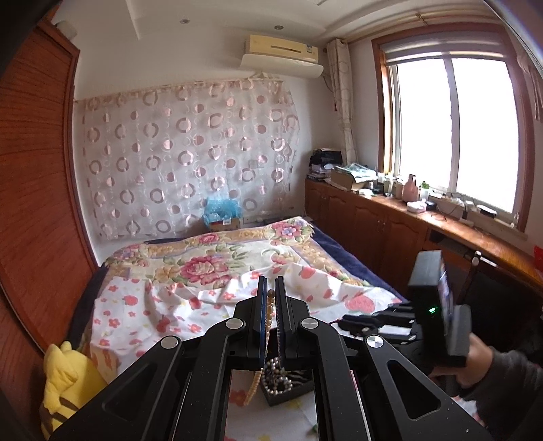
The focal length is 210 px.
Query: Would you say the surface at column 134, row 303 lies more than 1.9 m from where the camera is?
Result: No.
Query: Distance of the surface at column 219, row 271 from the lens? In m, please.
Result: It's about 1.088 m away.
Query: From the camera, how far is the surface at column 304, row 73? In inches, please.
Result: The surface at column 304, row 73 sits about 71.1 in away.
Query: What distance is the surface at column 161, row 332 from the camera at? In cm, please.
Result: Its depth is about 64.9 cm.
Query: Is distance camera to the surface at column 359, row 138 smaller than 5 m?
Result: Yes.
